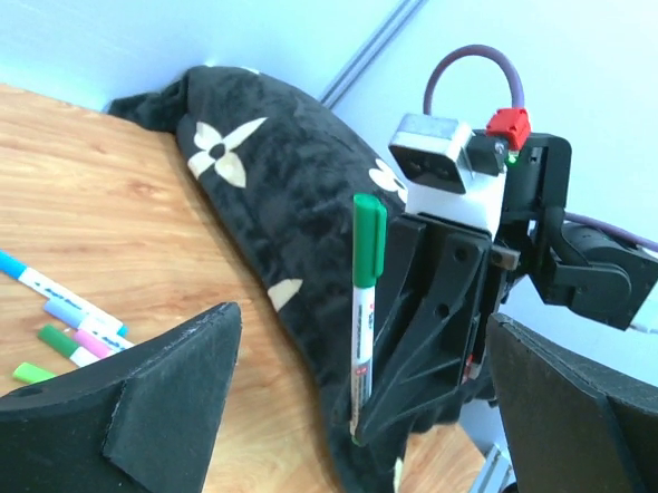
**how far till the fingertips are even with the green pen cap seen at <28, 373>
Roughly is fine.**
2 inches

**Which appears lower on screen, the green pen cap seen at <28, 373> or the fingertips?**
the green pen cap seen at <28, 373>

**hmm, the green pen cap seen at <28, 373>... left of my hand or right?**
left

